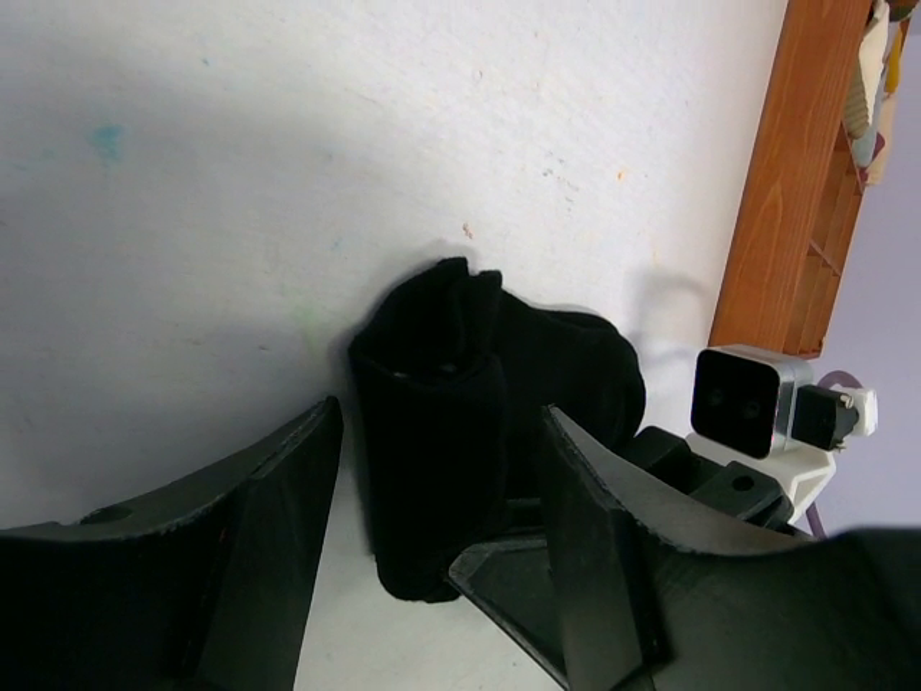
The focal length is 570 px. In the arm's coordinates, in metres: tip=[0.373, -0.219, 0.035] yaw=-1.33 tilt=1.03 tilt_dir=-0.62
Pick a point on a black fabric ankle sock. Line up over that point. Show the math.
Black fabric ankle sock: pixel (458, 363)
Where the gripper would land: (431, 414)
Error right in the picture ~ 0.018 m
Error up in the picture ~ 0.009 m
Picture right, in the arm's axes = (cos(yaw), sin(yaw)) = (cos(-1.33), sin(-1.33)) = (0.238, -0.971)
Picture up, in the arm's axes = (-sin(yaw), cos(yaw)) = (0.971, 0.238)
Move = error right * picture right + error up * picture up = 0.018 * (0.238, -0.971) + 0.009 * (0.971, 0.238) = (0.013, -0.015) m
Target = tip + move = (0.373, -0.219) + (0.013, -0.015) = (0.386, -0.234) m
Length of the move = sqrt(0.013**2 + (-0.015)**2) = 0.01985 m
Lined up before moving (within 0.02 m)? 0.01985 < 0.02, so yes
